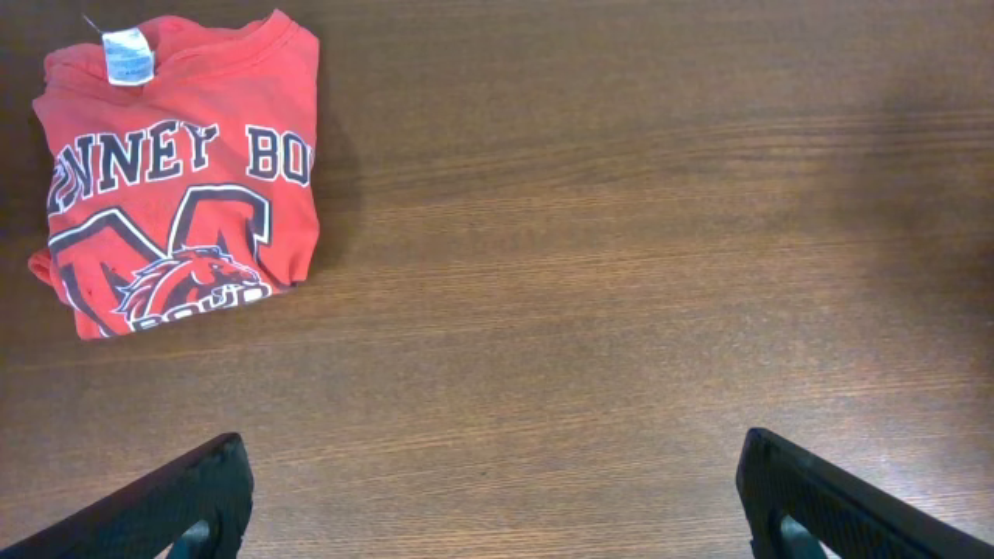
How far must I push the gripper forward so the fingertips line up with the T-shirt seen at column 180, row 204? Around 215 millimetres.
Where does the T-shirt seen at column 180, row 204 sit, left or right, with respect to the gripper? Left.
